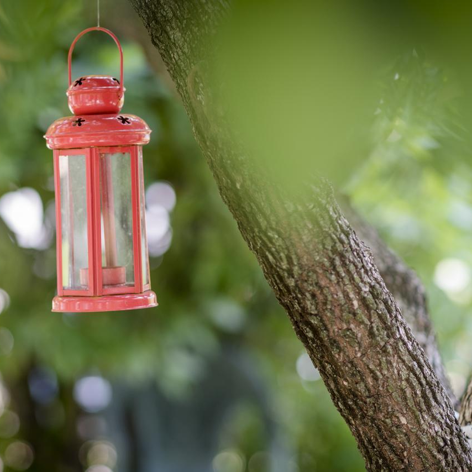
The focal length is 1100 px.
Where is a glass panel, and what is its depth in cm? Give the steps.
Position in the image: (73, 222)
Opposite edges: (72, 156), (76, 289)
Size in the image = √((76 − 72)² + (289 − 156)²) = 133 px
True size ≈ 13.1 cm
Distance from the camera = focal length × true size ÷ size in the image = 1100 × 13.1 ÷ 133 = 108.3 cm
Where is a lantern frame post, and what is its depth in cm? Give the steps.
Position in the image: (96, 220)
Opposite edges: (100, 148), (104, 293)
Size in the image = √((104 − 100)² + (293 − 148)²) = 145 px
True size ≈ 14.0 cm
Distance from the camera = focal length × true size ÷ size in the image = 1100 × 14.0 ÷ 145 = 106.2 cm
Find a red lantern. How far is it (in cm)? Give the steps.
Position in the image: (99, 199)
Opposite edges: (95, 27), (104, 309)
Size in the image = √((104 − 95)² + (309 − 27)²) = 282 px
True size ≈ 27.3 cm
Distance from the camera = focal length × true size ÷ size in the image = 1100 × 27.3 ÷ 282 = 106.5 cm
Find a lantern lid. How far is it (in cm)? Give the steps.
Position in the image: (96, 131)
Opposite edges: (44, 136), (149, 129)
Size in the image = √((149 − 44)² + (136 − 129)²) = 105 px
True size ≈ 9.7 cm
Distance from the camera = focal length × true size ÷ size in the image = 1100 × 9.7 ÷ 105 = 101.6 cm
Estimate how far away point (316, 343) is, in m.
0.899
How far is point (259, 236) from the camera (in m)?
0.858
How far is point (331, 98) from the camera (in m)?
0.529
